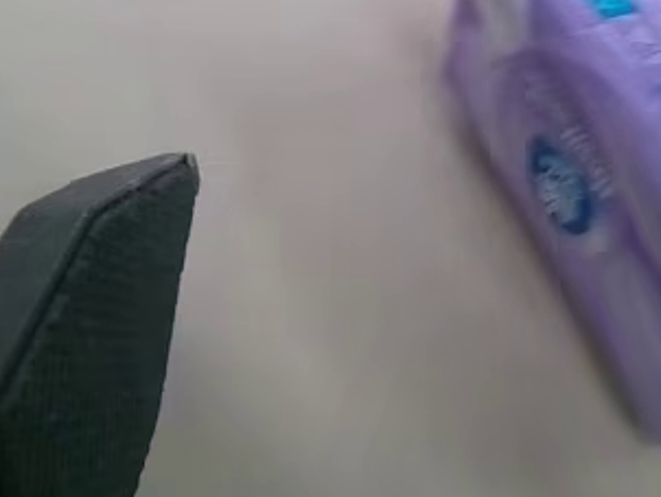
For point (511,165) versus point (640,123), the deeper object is point (511,165).
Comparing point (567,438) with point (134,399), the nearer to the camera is point (134,399).
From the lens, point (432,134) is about 207 mm away.
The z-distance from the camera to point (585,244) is 169 mm.
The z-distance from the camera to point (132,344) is 82 mm.
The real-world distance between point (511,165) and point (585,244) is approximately 30 mm.
